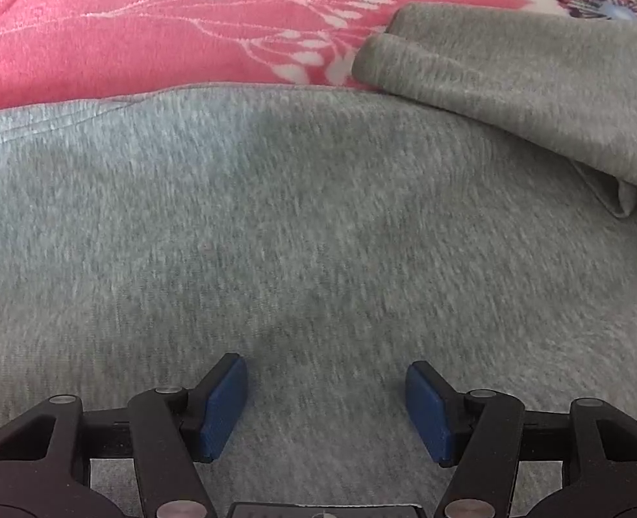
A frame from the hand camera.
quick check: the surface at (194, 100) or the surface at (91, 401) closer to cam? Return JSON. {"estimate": "surface at (91, 401)"}
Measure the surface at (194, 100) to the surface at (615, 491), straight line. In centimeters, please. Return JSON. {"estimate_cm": 19.3}
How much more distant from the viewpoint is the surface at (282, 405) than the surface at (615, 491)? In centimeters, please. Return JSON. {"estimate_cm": 9.1}
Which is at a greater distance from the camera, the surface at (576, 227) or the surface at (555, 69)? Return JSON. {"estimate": "surface at (555, 69)"}
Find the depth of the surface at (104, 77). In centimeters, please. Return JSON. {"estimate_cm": 22.6}
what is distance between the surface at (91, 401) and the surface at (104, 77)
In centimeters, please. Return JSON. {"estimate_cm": 16.7}
